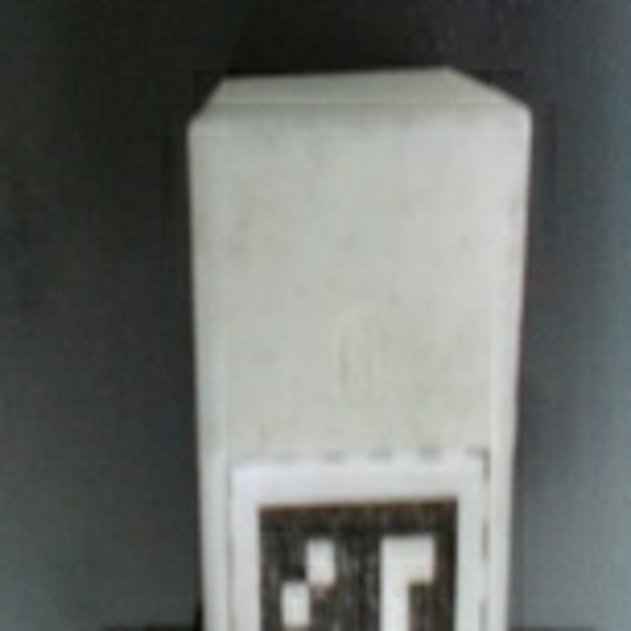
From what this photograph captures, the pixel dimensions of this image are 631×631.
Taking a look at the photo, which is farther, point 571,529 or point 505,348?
point 571,529

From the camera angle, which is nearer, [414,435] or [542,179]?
[414,435]

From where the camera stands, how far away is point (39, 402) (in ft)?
0.297

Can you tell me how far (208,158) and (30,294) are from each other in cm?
4.5

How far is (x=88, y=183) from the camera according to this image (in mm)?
87

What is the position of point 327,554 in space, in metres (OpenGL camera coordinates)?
(0.001, -0.012, -0.060)

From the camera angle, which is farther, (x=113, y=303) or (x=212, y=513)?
(x=113, y=303)

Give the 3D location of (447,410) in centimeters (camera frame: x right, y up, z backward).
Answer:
(1.2, -0.5, -5.9)

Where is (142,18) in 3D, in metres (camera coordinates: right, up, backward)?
(-0.022, 0.022, -0.084)

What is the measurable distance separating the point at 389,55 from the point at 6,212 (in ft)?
0.172

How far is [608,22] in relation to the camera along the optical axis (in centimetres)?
8.6

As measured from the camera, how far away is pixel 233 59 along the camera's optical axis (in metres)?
0.085

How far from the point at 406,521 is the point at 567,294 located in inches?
1.66

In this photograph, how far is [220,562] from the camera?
0.060 meters

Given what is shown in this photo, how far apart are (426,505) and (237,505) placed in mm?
17

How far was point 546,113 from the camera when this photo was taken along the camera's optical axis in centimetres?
8.7

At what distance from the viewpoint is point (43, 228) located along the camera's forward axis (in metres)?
0.087

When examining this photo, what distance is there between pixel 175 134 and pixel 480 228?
0.045 m

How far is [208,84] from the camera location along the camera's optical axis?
0.280 feet

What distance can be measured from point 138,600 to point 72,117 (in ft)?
0.132

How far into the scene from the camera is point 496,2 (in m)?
0.085
